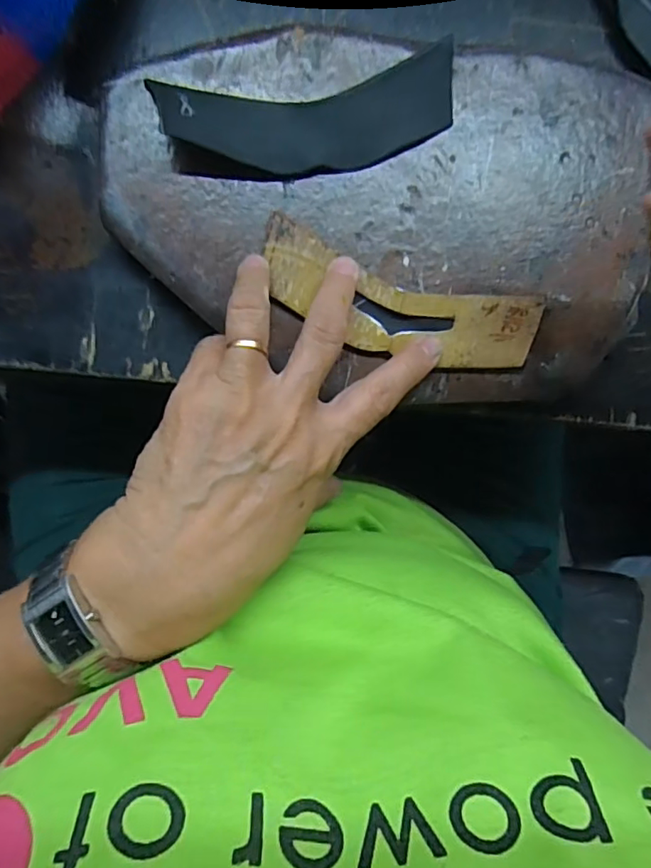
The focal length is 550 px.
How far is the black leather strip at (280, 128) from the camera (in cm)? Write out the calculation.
Edge pixels: (165, 134), (451, 95)
Real size ≈ 13.4 cm
Size in pixels = √((451 − 165)² + (134 − 95)²) = 289 px
Depth = focal length × real size / size in pixels = 550 × 13.4 / 289 = 25.5 cm
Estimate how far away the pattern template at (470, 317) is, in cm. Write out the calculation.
Edge pixels: (264, 255), (532, 344)
Real size ≈ 13.7 cm
Size in pixels = √((532 − 264)² + (344 − 255)²) = 282 px
Depth = focal length × real size / size in pixels = 550 × 13.7 / 282 = 26.7 cm
